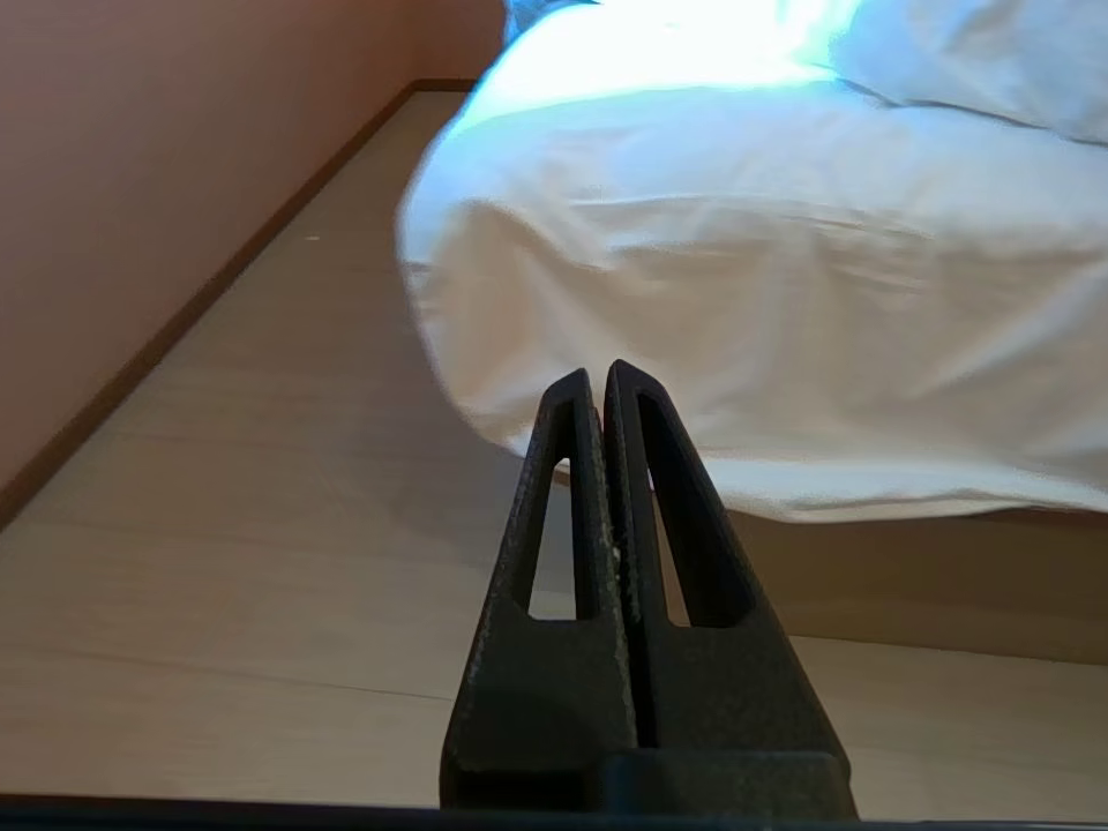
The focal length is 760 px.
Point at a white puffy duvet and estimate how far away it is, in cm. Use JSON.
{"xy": [940, 309], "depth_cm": 54.9}
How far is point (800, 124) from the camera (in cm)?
58.4
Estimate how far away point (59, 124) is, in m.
1.16
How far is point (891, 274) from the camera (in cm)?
54.3
